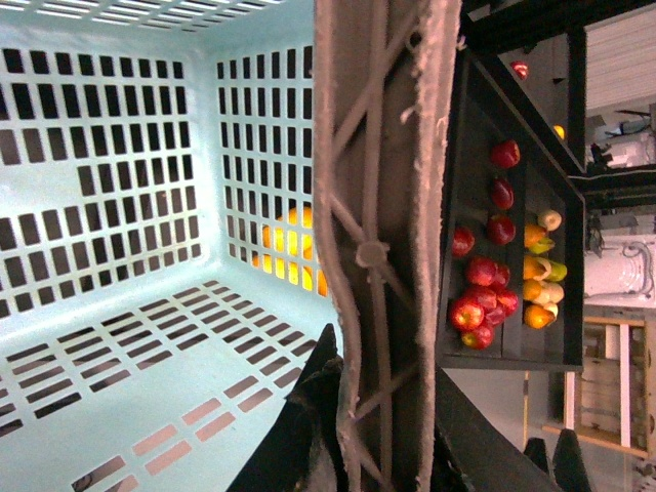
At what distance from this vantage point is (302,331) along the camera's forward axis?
1.023ft

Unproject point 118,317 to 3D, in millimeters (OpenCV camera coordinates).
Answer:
(-162, 51, 315)

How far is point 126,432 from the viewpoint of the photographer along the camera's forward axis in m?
0.239

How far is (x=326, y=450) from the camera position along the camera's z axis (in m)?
0.065

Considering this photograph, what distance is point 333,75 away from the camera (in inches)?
2.59

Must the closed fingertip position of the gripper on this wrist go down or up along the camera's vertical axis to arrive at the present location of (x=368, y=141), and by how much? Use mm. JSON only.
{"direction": "up", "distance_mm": 39}

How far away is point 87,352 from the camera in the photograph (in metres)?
0.281

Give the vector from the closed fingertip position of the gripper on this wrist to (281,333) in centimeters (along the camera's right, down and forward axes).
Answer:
(-4.4, 4.1, 20.9)

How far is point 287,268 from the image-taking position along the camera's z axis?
0.333 metres

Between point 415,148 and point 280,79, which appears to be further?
point 280,79

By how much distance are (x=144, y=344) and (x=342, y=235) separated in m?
0.268

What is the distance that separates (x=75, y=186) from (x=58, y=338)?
109 mm

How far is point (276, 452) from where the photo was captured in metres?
0.064

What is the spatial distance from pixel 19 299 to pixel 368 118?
307 mm

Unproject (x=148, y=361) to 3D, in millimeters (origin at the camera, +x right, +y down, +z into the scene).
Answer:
(-123, 75, 280)

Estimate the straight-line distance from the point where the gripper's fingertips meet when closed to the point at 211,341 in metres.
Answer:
0.224

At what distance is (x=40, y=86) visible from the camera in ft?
0.832

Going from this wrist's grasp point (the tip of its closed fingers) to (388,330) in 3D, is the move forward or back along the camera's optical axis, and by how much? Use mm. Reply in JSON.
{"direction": "back", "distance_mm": 32}

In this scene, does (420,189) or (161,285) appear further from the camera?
(161,285)

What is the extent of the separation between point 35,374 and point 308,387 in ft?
0.876

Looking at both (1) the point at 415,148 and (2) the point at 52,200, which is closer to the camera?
(1) the point at 415,148

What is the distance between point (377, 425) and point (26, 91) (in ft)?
0.965

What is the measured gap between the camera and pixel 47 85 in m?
0.257

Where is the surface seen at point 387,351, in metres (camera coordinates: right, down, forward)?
(0.010, 0.017, 0.068)

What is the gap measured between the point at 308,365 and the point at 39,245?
0.891 feet
